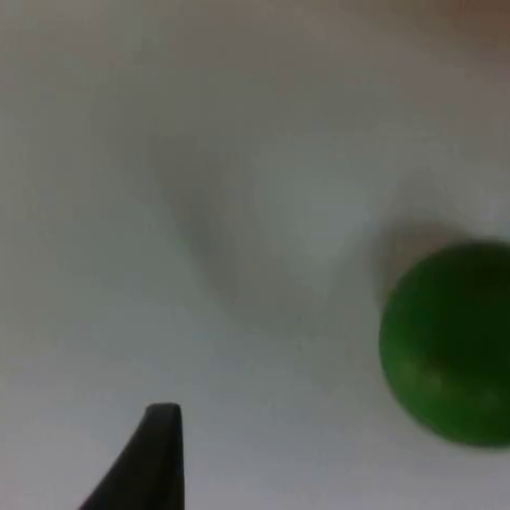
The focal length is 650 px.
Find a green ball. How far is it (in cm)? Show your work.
Location: (455, 344)
Opposite edges: (456, 245), (456, 441)
Apparent size = 441 − 245 = 196 px
True size ≈ 4.2 cm
Distance from the camera = focal length × true size / apparent size = 650 × 4.2 / 196 = 13.9 cm
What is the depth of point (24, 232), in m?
0.166
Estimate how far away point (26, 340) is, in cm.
17.1
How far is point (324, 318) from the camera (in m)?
0.166
